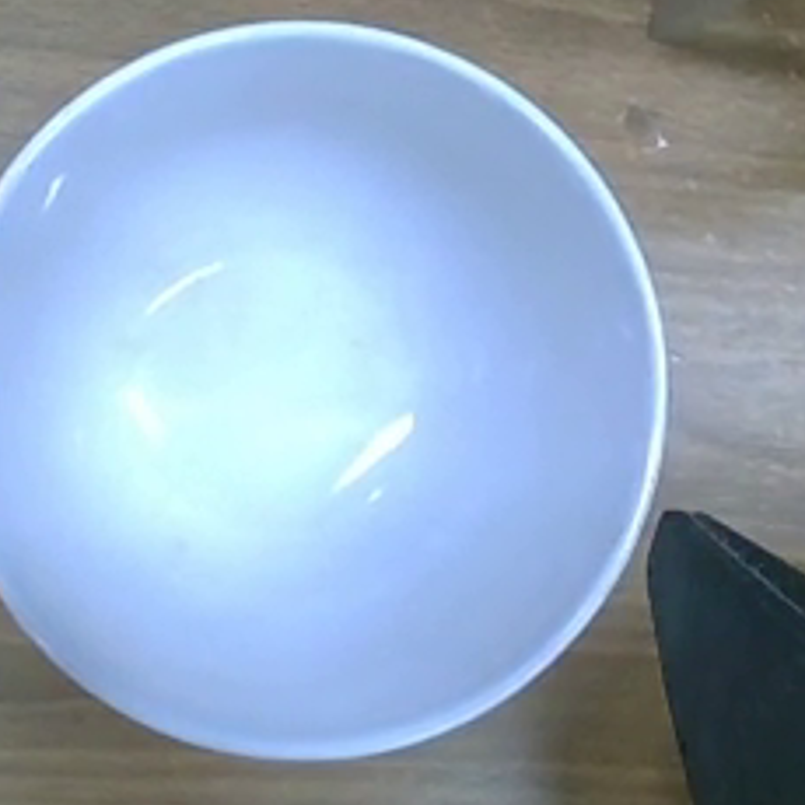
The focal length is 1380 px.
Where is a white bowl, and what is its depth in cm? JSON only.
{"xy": [299, 386], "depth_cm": 26.1}
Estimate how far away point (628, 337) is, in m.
0.225
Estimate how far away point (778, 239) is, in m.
0.299
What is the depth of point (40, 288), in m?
0.229
